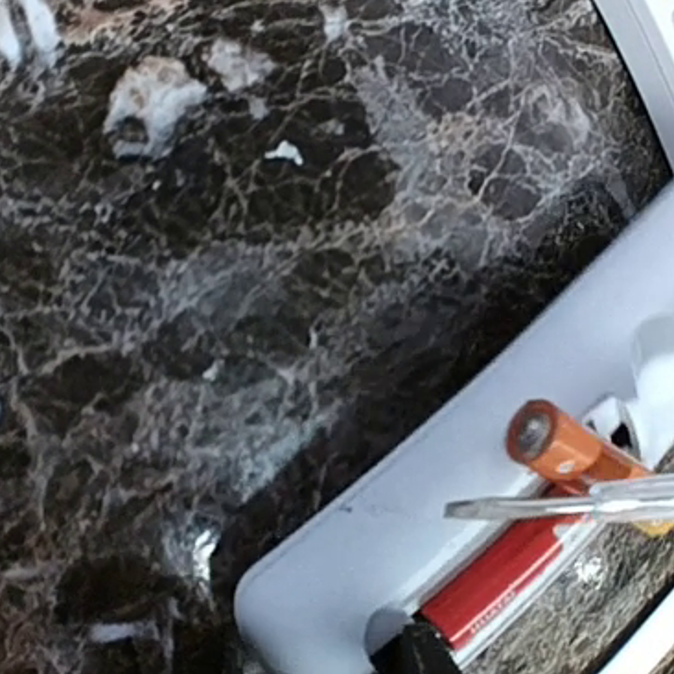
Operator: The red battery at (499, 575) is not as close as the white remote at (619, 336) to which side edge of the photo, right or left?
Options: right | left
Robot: right
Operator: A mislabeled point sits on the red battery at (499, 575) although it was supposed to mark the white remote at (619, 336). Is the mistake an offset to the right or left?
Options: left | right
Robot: left
